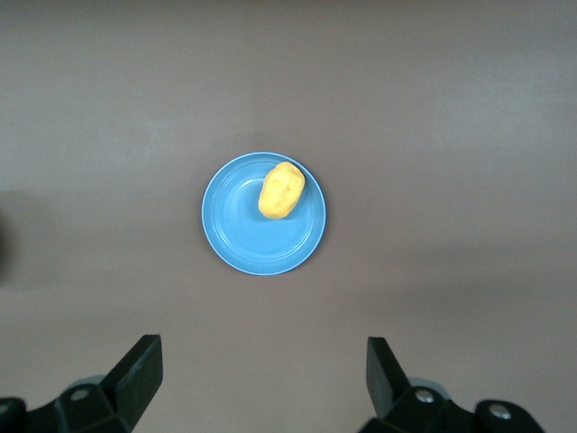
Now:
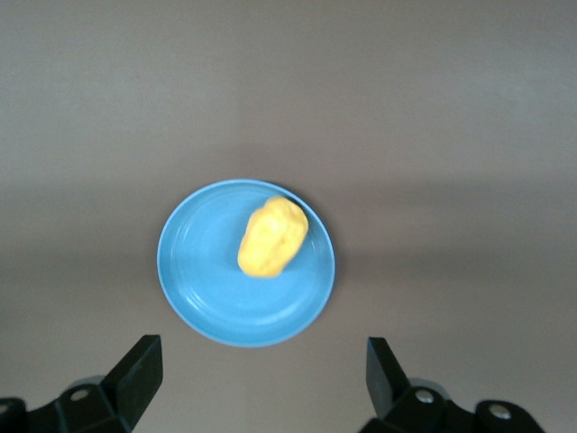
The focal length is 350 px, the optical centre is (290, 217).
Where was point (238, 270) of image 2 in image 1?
[258, 214]
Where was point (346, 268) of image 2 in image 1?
[334, 214]
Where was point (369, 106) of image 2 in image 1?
[341, 101]
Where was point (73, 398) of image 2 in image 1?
on the gripper
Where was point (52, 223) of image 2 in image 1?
[127, 192]
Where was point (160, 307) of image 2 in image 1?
[201, 251]
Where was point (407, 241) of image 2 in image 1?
[375, 192]
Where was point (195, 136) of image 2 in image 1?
[227, 127]
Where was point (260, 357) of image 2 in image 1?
[275, 287]
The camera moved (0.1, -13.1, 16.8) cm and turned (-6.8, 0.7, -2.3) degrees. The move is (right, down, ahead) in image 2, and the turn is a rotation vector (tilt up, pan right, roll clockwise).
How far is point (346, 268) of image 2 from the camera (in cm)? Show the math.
In image 1: (334, 214)
Lens distortion: small
With the camera's turn undone = (334, 214) rotated by (6.8, -0.7, 2.3) degrees = (331, 174)
Parallax in y = 174 - 268 = -94 px
Pixels from centre = 174 - 217 = -43 px
Depth = (focal length × move down - pixels from centre × move ahead) / parallax = (350 × (-13.1) - (-43) × 16.8) / (-94) = (-4585 - (-722.4)) / (-94) = -3862.6 / (-94) = 41.1 cm
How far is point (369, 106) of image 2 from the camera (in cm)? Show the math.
In image 1: (341, 101)
Lens distortion: small
With the camera's turn undone = (341, 101) rotated by (6.8, -0.7, 2.3) degrees = (345, 55)
Parallax in y = 55 - 106 = -51 px
Pixels from centre = 55 - 217 = -162 px
Depth = (focal length × move down - pixels from centre × move ahead) / parallax = (350 × (-13.1) - (-162) × 16.8) / (-51) = (-4585 - (-2721.6)) / (-51) = -1863.4 / (-51) = 36.5 cm
